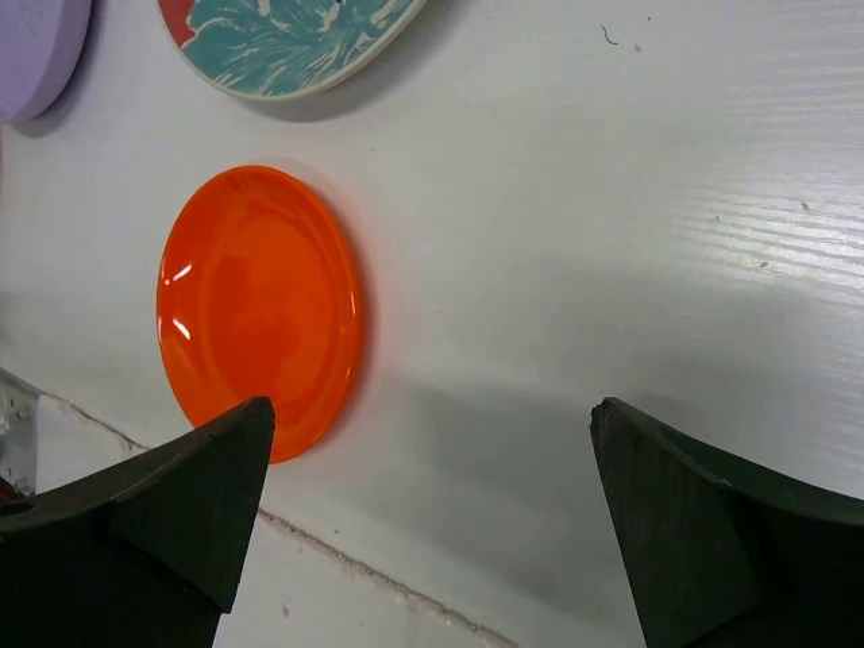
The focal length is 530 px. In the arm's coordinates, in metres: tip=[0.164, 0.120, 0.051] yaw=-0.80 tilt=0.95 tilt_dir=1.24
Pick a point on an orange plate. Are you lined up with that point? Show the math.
Orange plate: pixel (258, 303)
Where the gripper would land if lowered vertically: (525, 380)
Offset right in the image ≈ -0.147 m
Offset up in the image ≈ 0.031 m
Image right, in the arm's axes = (cos(yaw), sin(yaw)) = (cos(-0.80), sin(-0.80)) = (0.697, -0.717)
Image up, in the arm's axes = (-sin(yaw), cos(yaw)) = (0.717, 0.697)
Move = offset right · image right + offset up · image up = -0.147 · (0.697, -0.717) + 0.031 · (0.717, 0.697) = (-0.080, 0.127) m
Target = tip + move = (0.164, 0.120) + (-0.080, 0.127) = (0.084, 0.247) m
Length of the move = √((-0.080)² + 0.127²) = 0.150 m
Lined up (within 0.02 m)? 0.150 ≥ 0.02, so no
